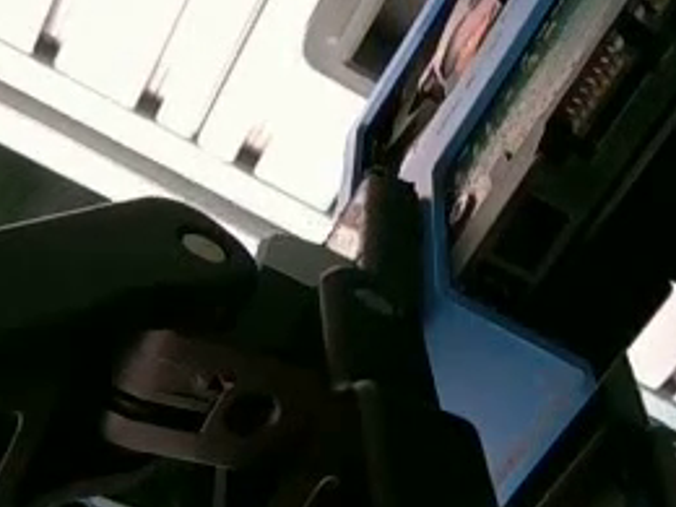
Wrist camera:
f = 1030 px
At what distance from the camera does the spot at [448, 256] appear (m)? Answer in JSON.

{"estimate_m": 0.136}

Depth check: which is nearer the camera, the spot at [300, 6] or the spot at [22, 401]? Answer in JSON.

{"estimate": "spot at [22, 401]"}

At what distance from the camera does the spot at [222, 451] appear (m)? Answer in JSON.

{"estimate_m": 0.107}

